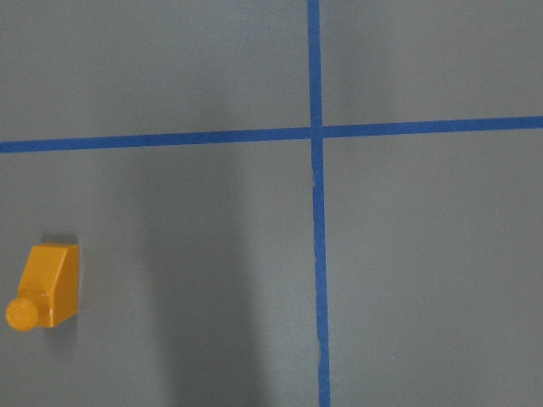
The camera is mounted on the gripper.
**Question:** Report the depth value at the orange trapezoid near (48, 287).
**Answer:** It's 0.320 m away.

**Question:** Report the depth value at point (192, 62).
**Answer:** It's 0.338 m away.

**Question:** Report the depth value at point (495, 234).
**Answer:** It's 0.336 m away.

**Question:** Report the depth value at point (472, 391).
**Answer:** It's 0.345 m away.

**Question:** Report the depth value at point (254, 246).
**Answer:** It's 0.346 m away.

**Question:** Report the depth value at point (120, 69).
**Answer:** It's 0.341 m away.

